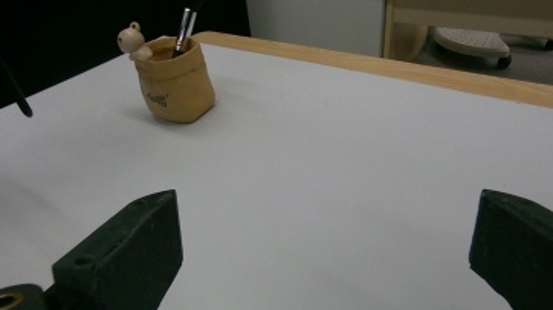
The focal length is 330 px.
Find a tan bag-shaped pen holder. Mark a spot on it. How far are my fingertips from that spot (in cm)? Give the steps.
Where the fingertips would meet: pixel (322, 202), depth ≈ 11.2 cm
Tan bag-shaped pen holder: pixel (177, 92), depth ≈ 36.2 cm
Forward = object depth - fingertip depth = 36.2 - 11.2 = 25.0 cm
Right of the fingertips ≈ -13.7 cm
Down from the fingertips ≈ -10.6 cm
Total distance = √(forward² + right² + down²) = √(25.0² + (-13.7)² + (-10.6)²) = 30.4 cm
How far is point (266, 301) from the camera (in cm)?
21.5
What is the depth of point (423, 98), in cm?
37.7
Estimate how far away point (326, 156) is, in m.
0.318
